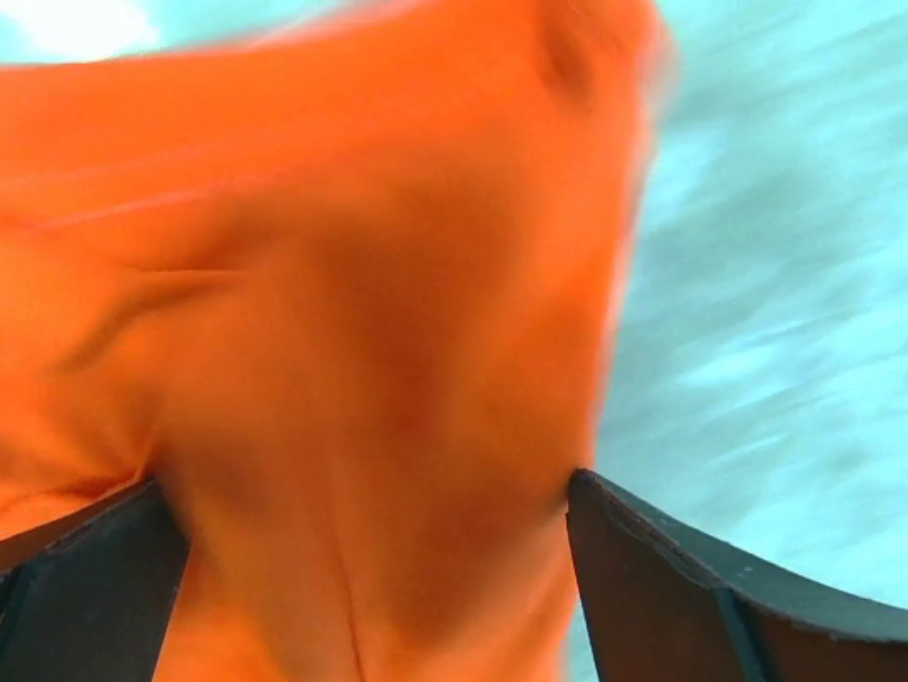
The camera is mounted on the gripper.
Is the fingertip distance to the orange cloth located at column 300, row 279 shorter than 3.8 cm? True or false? False
